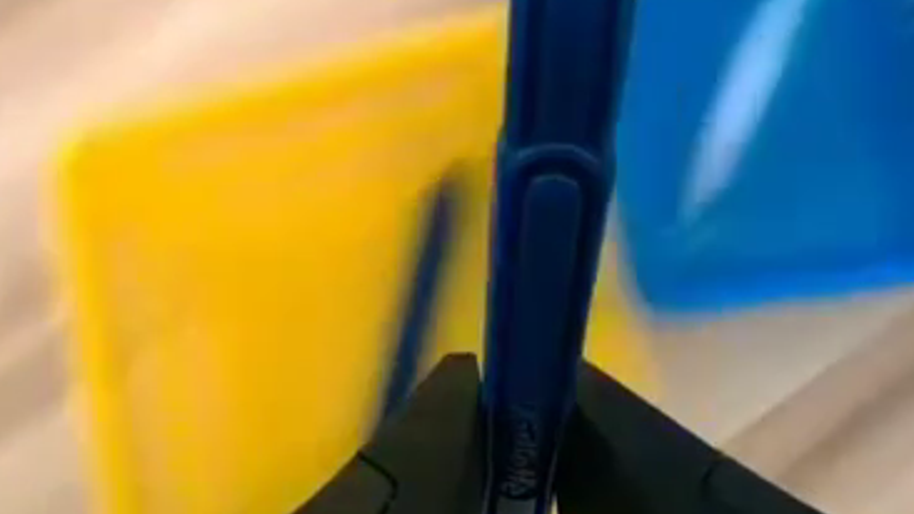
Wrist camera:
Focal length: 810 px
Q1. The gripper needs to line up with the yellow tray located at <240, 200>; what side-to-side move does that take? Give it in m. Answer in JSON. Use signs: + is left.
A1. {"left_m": 0.060}

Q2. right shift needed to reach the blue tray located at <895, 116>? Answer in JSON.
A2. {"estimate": true}

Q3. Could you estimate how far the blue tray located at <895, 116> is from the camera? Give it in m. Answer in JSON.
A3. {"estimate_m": 0.223}

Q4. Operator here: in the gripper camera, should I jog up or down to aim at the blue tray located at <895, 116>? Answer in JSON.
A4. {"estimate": "up"}

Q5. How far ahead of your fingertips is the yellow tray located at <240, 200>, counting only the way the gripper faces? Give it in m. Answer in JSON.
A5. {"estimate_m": 0.096}

